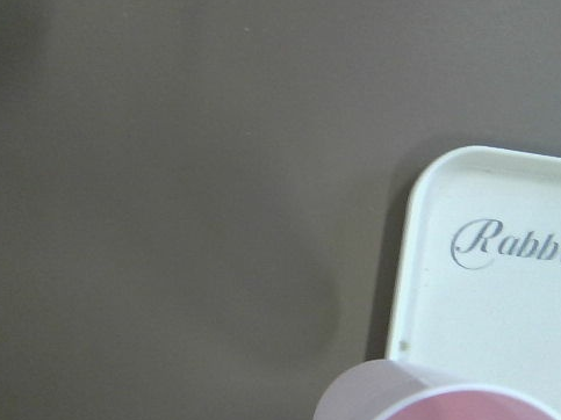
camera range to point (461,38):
28 centimeters.
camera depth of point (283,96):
27 centimeters.
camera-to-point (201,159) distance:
27 centimeters.
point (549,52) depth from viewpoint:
29 centimeters.
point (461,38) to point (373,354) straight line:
17 centimeters.
